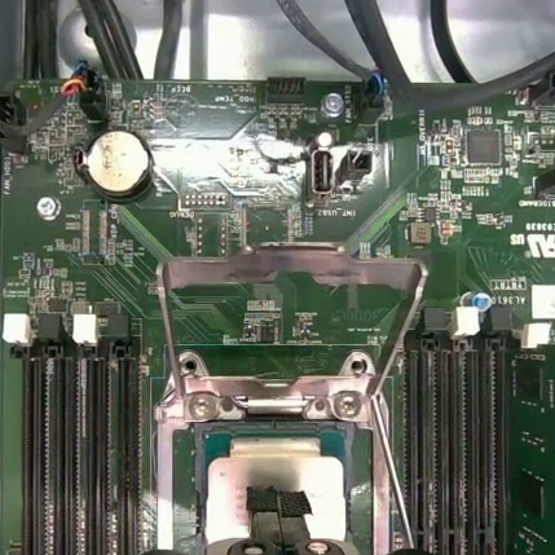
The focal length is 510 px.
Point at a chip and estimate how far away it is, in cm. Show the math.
Location: (483, 141)
Opposite edges: (466, 147), (501, 147)
Size in pixels = 501 - 466 = 35 px
Physical size ≈ 1.2 cm
Distance = focal length * physical size / size in pixels = 510 * 1.2 / 35 = 17.5 cm
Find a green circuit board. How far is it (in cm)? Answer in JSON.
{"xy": [516, 197], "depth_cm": 17.4}
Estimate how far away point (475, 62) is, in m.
0.189
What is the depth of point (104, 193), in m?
0.168
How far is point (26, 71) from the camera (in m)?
0.183
